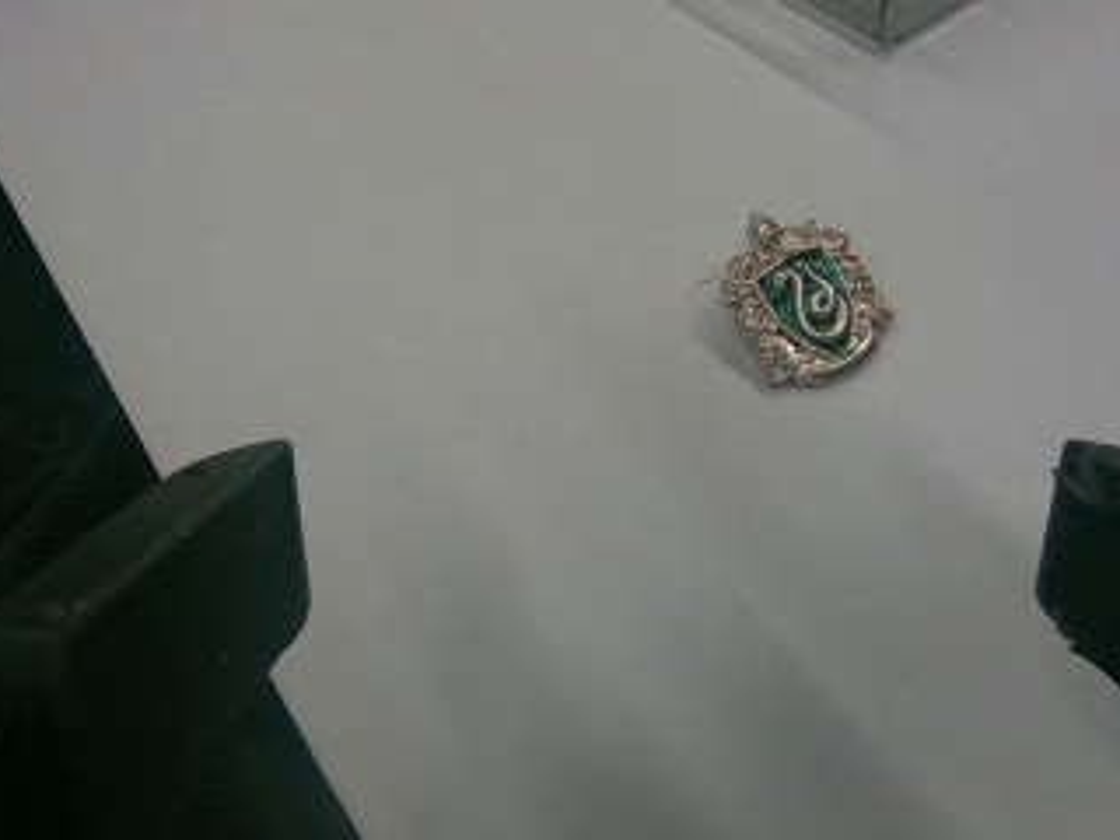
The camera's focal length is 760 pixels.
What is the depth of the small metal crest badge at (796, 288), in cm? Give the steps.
True size ≈ 3.8 cm
Edge pixels: (753, 219), (845, 368)
Size in pixels = √((845 − 753)² + (368 − 219)²) = 175 px
Distance from the camera = focal length × true size ÷ size in pixels = 760 × 3.8 ÷ 175 = 16.5 cm
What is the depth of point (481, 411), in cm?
16.4
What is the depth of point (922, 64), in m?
0.216
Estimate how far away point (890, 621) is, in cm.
13.7
